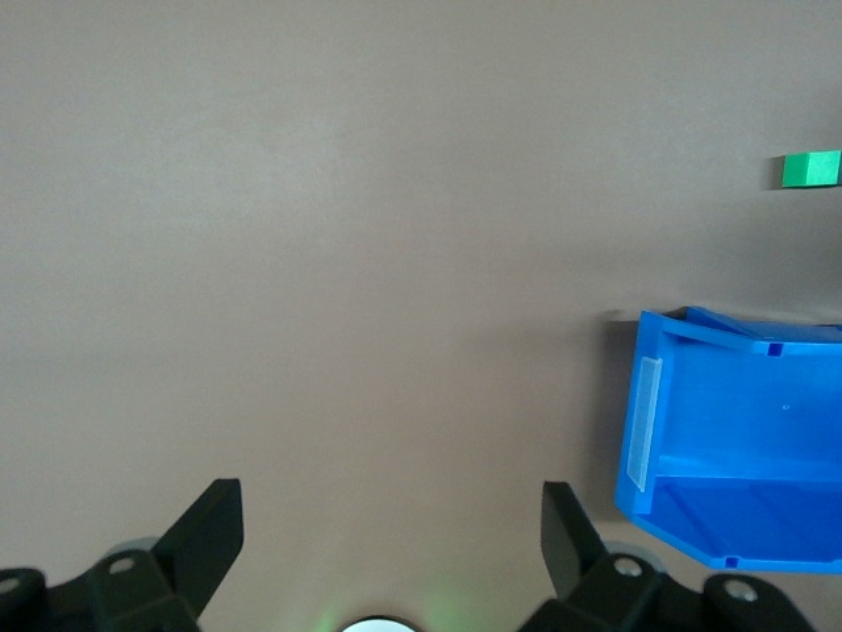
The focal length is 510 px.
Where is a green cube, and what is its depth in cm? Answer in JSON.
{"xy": [809, 169], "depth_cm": 52.2}
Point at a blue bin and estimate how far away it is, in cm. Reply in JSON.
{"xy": [737, 421], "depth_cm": 62.0}
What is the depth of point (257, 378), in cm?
62.3
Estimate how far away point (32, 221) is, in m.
0.589
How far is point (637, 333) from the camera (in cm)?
58.1
